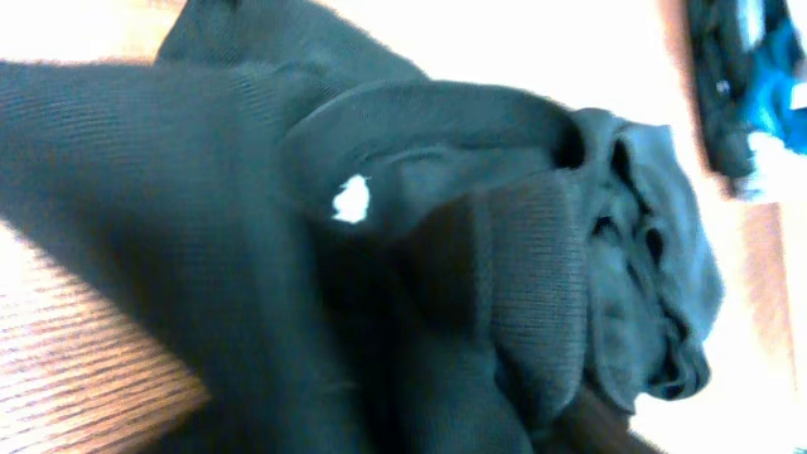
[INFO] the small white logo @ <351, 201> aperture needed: 11 mm.
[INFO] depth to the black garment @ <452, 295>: 83 mm.
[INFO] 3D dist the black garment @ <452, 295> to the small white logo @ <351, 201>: 59 mm.
